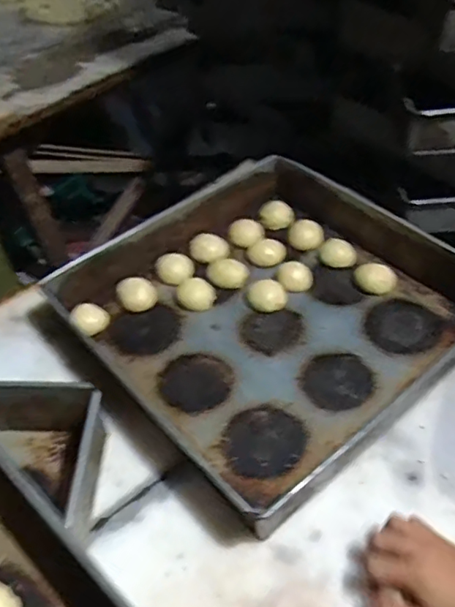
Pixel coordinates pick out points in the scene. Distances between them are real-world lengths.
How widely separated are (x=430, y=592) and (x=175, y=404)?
1.093 feet

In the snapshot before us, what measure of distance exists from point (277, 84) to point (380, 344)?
699 millimetres

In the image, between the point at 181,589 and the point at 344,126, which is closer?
the point at 181,589

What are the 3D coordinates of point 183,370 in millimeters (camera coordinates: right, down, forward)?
(-54, 83, 662)

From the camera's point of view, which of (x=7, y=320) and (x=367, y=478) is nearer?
(x=367, y=478)

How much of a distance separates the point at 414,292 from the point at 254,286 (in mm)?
209

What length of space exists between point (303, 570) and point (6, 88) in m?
1.282

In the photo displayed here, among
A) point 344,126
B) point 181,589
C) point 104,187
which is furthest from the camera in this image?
point 104,187

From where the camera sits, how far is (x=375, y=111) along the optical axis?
953 mm

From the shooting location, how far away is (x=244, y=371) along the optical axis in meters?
0.654

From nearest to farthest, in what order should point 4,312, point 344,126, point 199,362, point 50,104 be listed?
point 199,362 → point 4,312 → point 344,126 → point 50,104

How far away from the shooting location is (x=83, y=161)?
5.166 ft

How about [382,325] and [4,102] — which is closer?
[382,325]

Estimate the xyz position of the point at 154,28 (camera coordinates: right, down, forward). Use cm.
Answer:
(-20.1, -75.7, 163.8)

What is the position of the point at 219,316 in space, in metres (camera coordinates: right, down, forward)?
(-0.010, 0.019, 0.717)

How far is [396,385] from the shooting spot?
0.619 meters

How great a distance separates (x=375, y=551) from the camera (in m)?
0.452

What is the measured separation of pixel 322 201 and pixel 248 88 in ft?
1.872

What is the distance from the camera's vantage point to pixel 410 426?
0.577m

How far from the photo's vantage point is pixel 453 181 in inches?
33.89

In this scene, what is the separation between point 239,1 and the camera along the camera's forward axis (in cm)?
113.3

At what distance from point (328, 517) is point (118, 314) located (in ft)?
1.256

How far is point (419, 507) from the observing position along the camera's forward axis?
520 mm
